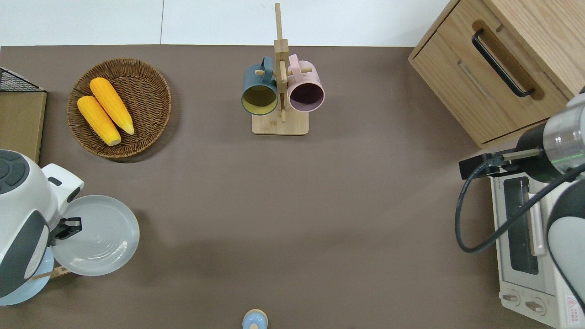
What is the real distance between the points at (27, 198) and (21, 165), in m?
0.042
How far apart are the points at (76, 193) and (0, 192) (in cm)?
18.5
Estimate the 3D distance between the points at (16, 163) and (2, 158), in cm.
1.5
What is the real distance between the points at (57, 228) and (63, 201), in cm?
7.7
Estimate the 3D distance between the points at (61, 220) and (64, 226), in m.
0.025
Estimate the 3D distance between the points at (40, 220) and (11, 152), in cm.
9.2
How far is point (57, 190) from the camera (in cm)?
51.8
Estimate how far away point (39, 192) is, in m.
0.420
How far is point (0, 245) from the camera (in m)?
0.371
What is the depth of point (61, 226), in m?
0.571
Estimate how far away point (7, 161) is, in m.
0.386
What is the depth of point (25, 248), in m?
0.389
